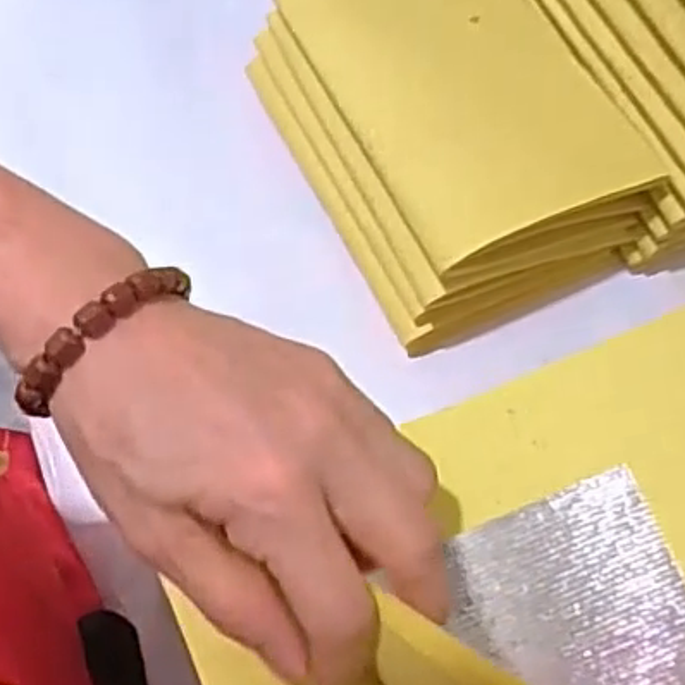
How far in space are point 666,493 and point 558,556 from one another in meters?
0.043

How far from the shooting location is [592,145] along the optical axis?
0.403m

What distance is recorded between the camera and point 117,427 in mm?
241

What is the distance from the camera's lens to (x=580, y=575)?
32.0 centimetres

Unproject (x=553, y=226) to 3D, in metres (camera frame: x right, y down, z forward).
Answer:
(0.085, -0.047, 0.393)

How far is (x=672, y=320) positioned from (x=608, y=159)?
0.299ft

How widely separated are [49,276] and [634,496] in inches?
7.81

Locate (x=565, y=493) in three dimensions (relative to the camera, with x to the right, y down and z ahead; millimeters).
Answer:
(73, 50, 326)

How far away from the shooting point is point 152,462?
0.788 ft

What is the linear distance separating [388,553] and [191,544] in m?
0.051

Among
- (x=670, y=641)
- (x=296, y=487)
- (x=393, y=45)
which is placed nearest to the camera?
(x=296, y=487)

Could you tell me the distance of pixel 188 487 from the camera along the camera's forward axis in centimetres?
23.9

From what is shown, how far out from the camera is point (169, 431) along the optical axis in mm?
239

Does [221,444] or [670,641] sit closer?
[221,444]

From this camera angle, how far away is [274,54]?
1.466 feet

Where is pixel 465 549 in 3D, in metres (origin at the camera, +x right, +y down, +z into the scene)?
(0.040, 0.067, 0.321)

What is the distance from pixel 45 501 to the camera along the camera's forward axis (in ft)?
1.340

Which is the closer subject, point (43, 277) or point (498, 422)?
point (43, 277)

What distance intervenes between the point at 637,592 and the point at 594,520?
2.5 centimetres

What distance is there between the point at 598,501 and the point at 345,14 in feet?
0.787

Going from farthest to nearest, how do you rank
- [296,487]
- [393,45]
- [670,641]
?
[393,45] > [670,641] > [296,487]

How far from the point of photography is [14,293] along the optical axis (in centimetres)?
25.4

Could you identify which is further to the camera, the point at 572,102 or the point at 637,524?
the point at 572,102
